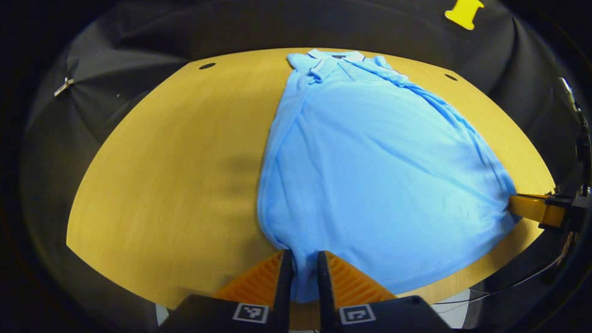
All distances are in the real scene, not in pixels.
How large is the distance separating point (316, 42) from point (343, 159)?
1.882ft

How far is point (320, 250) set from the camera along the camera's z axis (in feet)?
0.465

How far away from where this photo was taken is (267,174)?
19.0 centimetres

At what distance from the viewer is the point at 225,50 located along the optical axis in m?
0.538

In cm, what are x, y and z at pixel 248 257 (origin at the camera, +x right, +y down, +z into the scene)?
(-4.1, 8.3, 14.0)

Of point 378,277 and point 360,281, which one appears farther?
point 378,277

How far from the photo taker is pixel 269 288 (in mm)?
84

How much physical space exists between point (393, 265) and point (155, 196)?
0.841ft

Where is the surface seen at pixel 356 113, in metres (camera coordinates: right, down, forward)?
(0.085, -0.087, 0.259)

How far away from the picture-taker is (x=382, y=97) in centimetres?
29.2

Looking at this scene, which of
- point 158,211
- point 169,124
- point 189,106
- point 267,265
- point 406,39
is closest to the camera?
point 267,265

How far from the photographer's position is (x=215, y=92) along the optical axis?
33.7 cm

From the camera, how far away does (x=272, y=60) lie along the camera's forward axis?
45.5 cm

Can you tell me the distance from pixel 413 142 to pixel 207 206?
10.11 inches

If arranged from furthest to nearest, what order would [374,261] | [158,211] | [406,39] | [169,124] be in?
[406,39] > [169,124] > [158,211] > [374,261]

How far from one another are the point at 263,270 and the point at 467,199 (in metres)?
0.231

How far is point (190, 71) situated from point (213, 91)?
0.878 ft

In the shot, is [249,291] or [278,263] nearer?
[249,291]

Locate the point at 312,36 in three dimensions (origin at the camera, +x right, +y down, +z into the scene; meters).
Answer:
(0.041, -0.491, 0.506)

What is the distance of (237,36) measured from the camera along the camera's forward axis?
480mm

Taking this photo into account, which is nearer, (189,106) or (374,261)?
(374,261)

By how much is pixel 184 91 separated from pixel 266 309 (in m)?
0.473

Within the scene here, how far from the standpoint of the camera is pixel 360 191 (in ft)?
0.580
